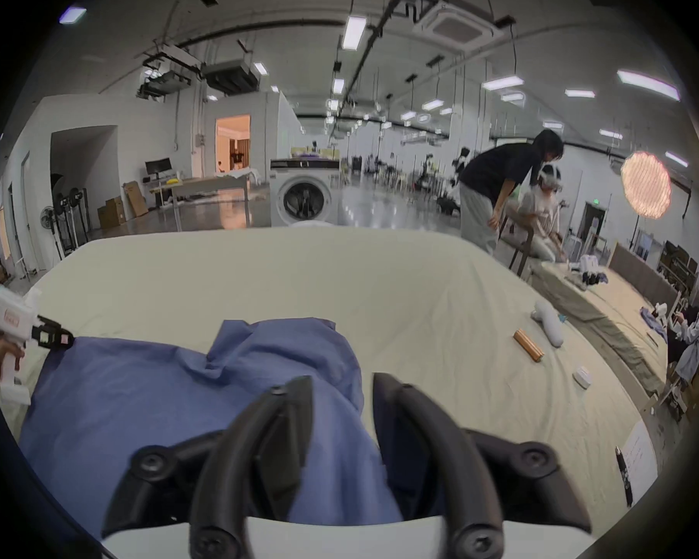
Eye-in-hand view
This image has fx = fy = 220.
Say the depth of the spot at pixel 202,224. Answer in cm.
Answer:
270.2 cm.
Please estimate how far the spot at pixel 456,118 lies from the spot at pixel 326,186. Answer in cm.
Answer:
623.1 cm.
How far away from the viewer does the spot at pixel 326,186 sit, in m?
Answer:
1.701 m.
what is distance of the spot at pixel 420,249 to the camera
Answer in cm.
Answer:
66.1 cm.
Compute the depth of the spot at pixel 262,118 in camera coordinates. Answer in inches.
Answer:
189.2 in.
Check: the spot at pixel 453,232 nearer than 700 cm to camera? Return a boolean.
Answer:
True
